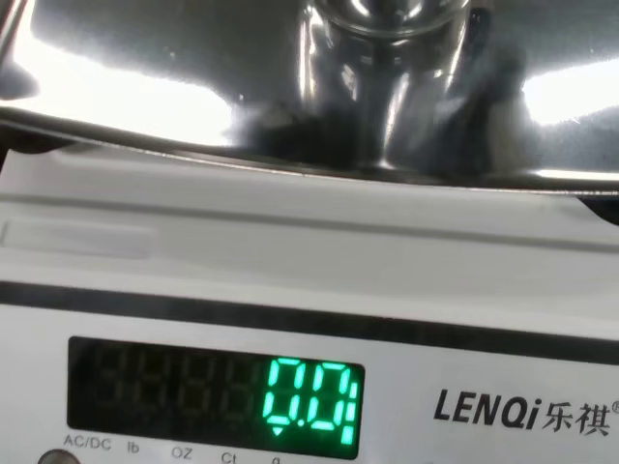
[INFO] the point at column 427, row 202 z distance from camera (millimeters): 158
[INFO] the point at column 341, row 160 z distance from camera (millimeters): 149
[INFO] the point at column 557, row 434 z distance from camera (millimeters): 148
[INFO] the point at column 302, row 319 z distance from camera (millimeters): 152
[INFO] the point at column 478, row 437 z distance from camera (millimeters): 150
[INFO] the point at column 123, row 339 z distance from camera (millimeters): 155
